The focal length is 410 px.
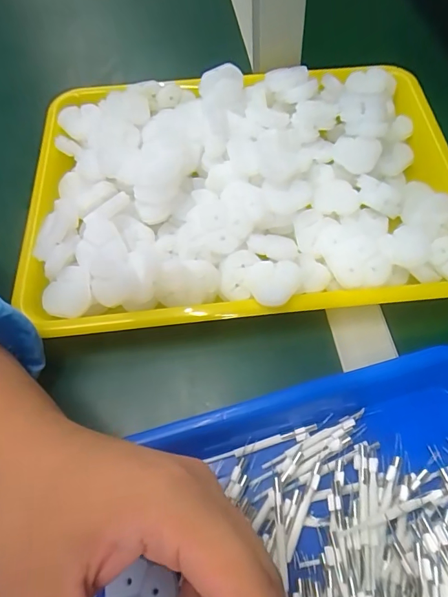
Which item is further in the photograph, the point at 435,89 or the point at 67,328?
the point at 435,89

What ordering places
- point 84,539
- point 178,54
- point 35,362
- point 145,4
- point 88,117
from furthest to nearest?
point 178,54
point 145,4
point 88,117
point 35,362
point 84,539

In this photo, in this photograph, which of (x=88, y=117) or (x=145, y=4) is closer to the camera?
(x=88, y=117)

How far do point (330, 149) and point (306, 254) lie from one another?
0.105 meters

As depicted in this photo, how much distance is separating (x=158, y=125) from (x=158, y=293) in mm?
154

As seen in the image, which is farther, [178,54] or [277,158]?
[178,54]

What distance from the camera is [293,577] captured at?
20.8 centimetres

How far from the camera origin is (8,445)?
0.581ft

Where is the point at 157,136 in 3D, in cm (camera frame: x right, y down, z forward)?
(-5.2, -12.8, 33.6)

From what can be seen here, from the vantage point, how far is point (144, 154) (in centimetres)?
32.9

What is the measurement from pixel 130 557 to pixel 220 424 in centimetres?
9.7

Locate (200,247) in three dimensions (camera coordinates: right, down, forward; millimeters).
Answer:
(-16, -36, 295)

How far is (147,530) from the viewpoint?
0.142 metres

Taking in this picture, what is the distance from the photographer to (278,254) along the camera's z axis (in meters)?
0.280

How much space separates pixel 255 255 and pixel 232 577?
195mm

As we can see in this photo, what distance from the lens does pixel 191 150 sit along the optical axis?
32.4cm

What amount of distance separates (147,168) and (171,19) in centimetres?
50.6

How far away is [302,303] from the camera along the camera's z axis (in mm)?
267

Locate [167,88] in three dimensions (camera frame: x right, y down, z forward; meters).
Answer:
(-0.048, -0.184, 0.371)

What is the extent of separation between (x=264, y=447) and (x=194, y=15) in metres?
0.701

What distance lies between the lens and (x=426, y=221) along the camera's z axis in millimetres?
300

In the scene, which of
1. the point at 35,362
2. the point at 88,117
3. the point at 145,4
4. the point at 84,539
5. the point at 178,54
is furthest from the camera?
the point at 178,54

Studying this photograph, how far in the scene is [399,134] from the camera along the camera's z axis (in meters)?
0.360
